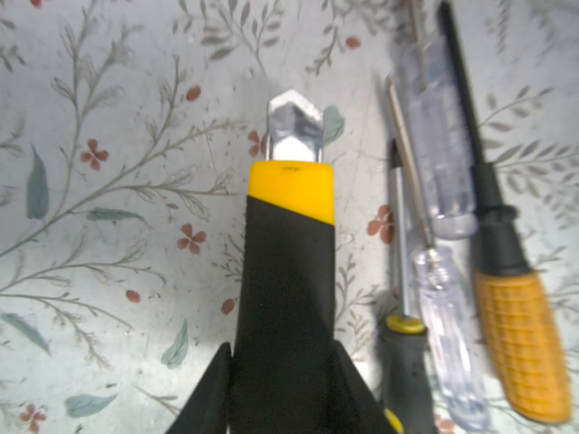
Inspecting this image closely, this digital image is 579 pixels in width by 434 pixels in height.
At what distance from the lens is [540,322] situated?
9.6 centimetres

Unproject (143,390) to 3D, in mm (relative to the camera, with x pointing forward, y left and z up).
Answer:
(124, 77, -86)

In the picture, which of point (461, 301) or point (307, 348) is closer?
point (307, 348)

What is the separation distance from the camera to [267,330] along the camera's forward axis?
0.256ft

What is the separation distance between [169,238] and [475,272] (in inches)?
5.67

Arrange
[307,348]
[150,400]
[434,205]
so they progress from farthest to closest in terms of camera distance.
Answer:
[150,400], [434,205], [307,348]

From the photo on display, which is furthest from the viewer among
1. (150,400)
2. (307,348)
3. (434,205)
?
(150,400)

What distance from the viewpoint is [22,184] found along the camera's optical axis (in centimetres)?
11.9

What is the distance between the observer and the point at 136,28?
112 mm

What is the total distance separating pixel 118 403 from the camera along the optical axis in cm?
12.5

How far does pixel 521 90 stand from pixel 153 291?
0.620 feet

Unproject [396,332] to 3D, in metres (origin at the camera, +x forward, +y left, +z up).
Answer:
(0.104, -0.044, -0.045)

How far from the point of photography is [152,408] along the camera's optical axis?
125 mm

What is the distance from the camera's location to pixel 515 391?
10.2 cm

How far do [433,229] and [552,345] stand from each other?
0.184ft

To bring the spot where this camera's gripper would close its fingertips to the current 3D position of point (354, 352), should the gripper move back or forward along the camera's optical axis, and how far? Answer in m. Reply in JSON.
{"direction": "forward", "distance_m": 0.025}

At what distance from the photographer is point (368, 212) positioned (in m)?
0.114

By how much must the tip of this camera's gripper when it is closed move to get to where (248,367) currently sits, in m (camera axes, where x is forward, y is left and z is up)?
(-0.016, 0.008, 0.006)

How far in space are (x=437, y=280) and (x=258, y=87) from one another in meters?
0.112

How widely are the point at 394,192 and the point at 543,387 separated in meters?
0.087

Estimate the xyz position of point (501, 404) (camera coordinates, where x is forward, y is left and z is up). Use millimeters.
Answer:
(120, -100, -83)

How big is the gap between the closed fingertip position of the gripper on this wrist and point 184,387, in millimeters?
66

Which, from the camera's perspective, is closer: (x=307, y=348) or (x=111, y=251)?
(x=307, y=348)

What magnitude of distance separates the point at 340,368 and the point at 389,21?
13.2 cm

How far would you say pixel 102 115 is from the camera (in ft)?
0.379

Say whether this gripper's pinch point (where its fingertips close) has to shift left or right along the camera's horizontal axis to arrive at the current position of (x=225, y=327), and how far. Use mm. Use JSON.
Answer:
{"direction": "left", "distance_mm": 27}

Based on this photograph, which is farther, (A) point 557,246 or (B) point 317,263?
(A) point 557,246
